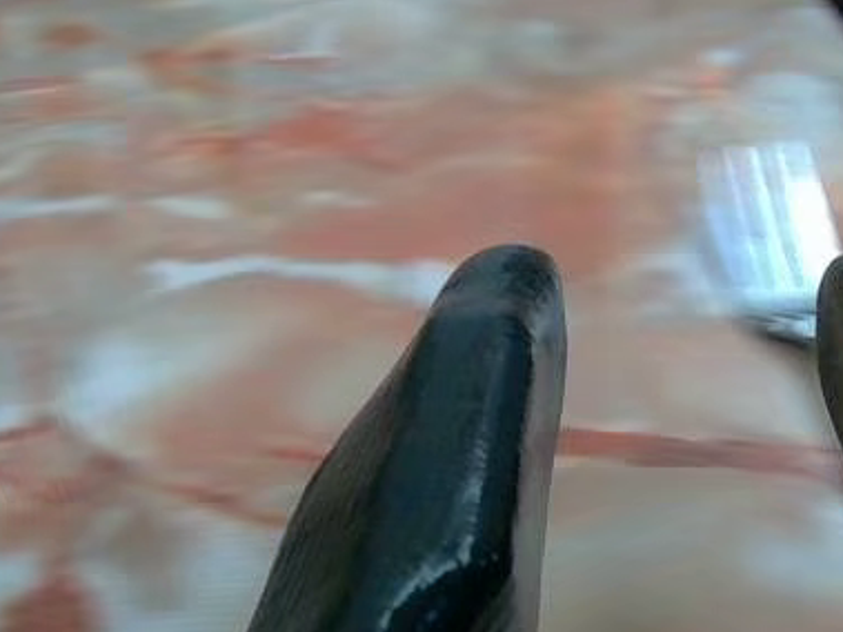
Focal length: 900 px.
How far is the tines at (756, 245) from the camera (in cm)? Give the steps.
Physical size ≈ 2.9 cm
Edge pixels: (715, 256), (832, 226)
Apparent size = √((832 − 715)² + (256 − 226)²) = 121 px
Distance = focal length × physical size ÷ apparent size = 900 × 2.9 ÷ 121 = 21.6 cm
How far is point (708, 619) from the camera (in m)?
0.13
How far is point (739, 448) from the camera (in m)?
0.15
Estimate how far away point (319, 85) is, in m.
0.28
